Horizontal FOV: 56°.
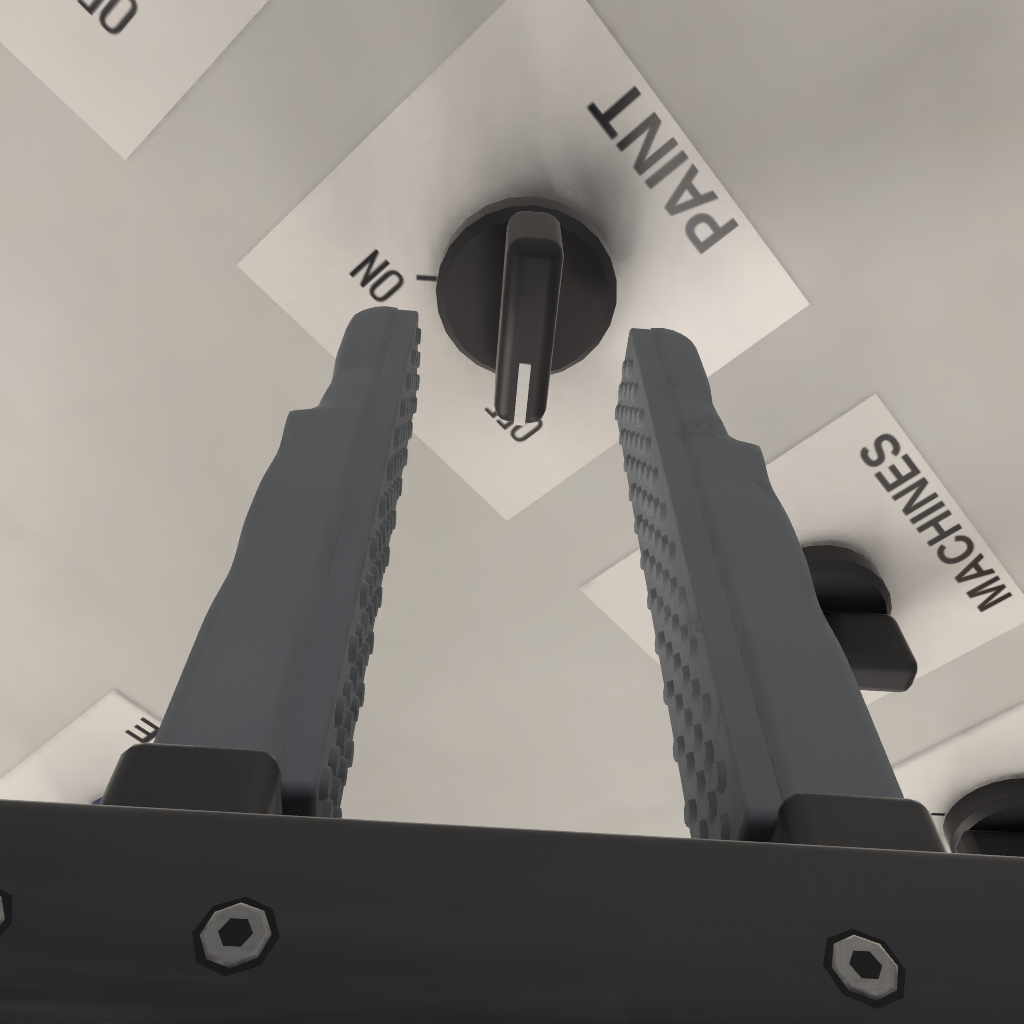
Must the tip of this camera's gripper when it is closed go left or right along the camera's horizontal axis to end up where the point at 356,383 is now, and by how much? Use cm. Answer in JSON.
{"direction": "left", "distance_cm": 2.3}

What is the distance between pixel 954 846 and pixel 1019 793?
26 millimetres

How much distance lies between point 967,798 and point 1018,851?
18mm

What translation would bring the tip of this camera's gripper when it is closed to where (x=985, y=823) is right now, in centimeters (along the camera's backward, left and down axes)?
(-11.2, -13.5, 11.5)

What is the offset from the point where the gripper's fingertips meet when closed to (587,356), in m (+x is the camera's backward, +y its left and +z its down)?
(-0.040, -0.015, -0.008)

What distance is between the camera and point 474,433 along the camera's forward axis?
21.7 centimetres

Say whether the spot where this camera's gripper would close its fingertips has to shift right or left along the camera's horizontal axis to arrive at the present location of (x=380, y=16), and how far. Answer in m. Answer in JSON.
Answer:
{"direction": "left", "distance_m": 0.025}

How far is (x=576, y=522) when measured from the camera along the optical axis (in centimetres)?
23.1

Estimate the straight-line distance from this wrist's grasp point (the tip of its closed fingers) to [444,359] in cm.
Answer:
4.4

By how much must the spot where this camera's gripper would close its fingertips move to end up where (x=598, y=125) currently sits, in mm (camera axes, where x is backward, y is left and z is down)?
(-14, -15, -46)

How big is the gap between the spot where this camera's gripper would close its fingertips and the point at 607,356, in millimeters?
45

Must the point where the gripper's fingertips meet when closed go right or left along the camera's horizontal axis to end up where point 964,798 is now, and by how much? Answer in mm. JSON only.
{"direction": "right", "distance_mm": 131}

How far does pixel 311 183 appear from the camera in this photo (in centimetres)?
18.7

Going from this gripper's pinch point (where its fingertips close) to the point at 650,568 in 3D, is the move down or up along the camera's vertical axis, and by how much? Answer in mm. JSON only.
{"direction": "down", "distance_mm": 33}

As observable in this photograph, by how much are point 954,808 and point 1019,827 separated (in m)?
0.02

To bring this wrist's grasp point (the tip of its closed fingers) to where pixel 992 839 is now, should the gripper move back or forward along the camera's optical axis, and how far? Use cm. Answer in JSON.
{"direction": "forward", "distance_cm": 11.0}

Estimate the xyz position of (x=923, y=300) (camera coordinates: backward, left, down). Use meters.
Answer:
(-0.199, -0.085, -0.044)

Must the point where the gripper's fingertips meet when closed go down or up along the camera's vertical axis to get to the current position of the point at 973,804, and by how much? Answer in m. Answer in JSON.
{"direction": "down", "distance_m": 0.110}

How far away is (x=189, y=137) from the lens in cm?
18.2

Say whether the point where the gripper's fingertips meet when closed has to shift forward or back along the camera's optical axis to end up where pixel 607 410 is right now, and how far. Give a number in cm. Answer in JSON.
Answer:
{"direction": "forward", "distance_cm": 4.7}
